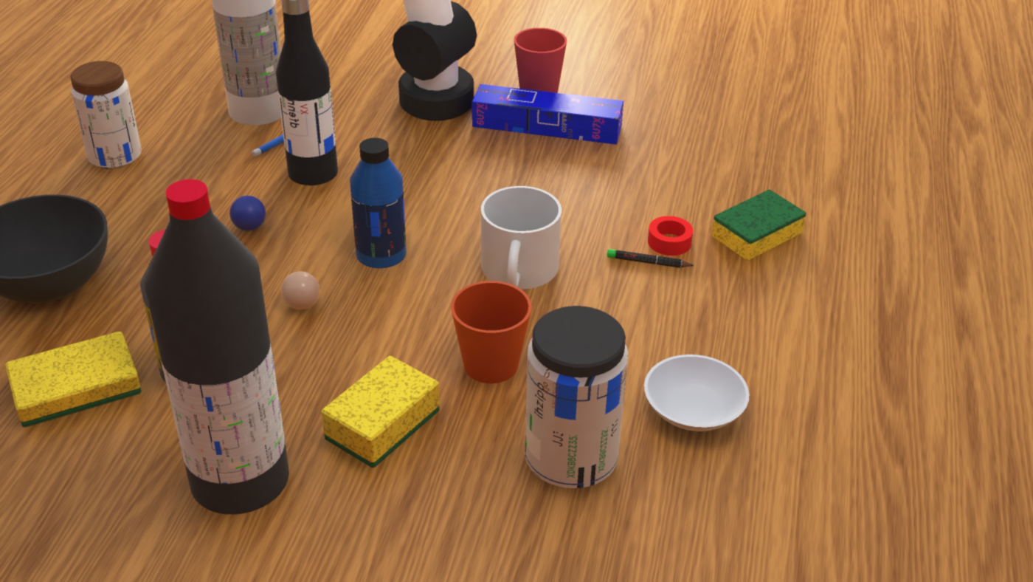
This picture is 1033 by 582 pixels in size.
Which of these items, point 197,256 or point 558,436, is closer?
point 197,256

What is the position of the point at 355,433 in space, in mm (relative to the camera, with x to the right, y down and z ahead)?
(-144, 127, 1100)

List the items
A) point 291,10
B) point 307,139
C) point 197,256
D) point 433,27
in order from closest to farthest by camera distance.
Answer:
point 197,256, point 291,10, point 307,139, point 433,27

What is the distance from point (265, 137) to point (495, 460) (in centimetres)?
62.0

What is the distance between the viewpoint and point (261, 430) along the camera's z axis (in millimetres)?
1028

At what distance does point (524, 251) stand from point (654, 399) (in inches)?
8.75

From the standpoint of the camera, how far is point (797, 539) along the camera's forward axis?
105.9cm

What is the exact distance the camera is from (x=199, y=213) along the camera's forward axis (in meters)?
0.907

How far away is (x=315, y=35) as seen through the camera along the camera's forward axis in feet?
5.753

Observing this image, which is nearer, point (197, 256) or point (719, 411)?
point (197, 256)

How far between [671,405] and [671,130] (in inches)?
19.95

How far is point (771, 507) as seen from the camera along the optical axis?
1087 mm

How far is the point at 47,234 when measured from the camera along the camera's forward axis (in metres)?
1.341

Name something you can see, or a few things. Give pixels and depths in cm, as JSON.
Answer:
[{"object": "box", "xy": [547, 114], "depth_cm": 153.5}, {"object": "sponge", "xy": [72, 379], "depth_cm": 116.2}]

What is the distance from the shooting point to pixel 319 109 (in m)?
1.405

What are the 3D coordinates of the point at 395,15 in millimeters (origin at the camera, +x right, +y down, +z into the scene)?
(-177, -405, 1807)

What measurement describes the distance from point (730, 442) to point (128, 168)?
2.636 feet

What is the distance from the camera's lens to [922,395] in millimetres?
1200
